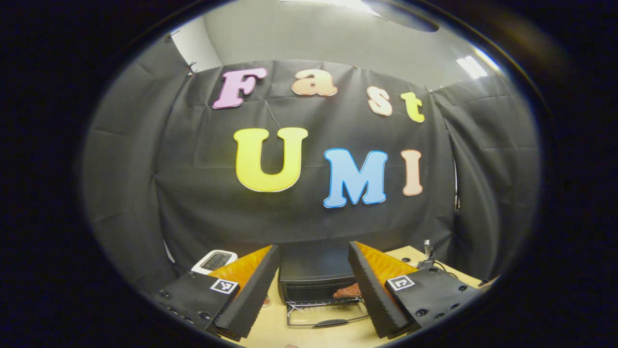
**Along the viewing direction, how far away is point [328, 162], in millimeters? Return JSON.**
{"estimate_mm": 747}

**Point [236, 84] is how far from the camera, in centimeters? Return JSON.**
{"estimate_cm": 67.5}

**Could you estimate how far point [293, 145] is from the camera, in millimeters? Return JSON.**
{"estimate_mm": 713}

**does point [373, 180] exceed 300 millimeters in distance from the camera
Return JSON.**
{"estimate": true}

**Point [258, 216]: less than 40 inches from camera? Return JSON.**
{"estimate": true}

